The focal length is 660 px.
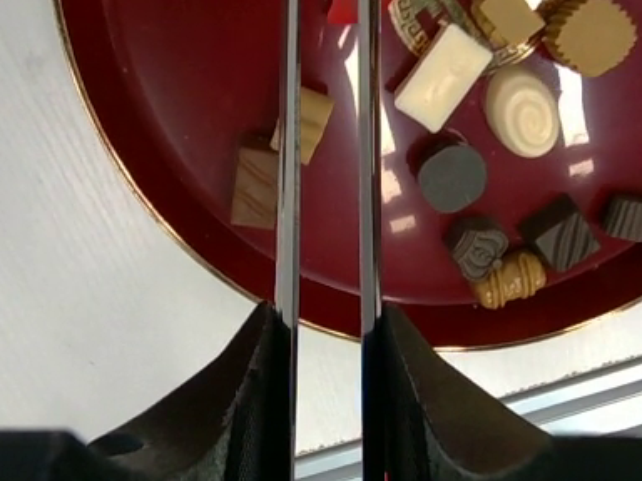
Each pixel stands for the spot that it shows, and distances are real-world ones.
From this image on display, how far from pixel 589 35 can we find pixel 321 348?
0.177 m

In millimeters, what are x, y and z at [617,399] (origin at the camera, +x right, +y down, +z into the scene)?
(155, 83, 336)

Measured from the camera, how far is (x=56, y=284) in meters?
0.291

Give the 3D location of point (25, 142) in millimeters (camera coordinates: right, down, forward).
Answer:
(-118, -39, 265)

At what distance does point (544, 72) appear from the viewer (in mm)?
260

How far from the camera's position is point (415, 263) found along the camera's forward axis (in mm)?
292

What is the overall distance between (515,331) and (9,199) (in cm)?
22.3

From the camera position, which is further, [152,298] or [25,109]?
[152,298]

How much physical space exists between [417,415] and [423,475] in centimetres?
1.1

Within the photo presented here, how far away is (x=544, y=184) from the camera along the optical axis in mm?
281

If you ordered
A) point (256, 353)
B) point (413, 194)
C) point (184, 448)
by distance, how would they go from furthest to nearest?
point (413, 194) > point (256, 353) > point (184, 448)

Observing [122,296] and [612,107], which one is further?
[122,296]

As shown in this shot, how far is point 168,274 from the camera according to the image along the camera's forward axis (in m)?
0.292

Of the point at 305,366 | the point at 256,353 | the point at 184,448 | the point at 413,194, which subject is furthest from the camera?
the point at 305,366

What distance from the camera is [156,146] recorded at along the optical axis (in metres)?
0.262

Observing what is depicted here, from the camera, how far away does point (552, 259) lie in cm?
27.9

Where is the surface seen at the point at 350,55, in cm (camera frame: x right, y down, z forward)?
(1.1, -7.2, 25.4)

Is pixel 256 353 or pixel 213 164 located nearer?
pixel 256 353

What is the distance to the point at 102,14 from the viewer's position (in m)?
0.241

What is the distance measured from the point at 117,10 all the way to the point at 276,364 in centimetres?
17.7

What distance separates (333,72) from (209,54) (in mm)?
48

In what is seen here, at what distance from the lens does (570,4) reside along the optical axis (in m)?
0.239

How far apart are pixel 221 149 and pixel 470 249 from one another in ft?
0.365
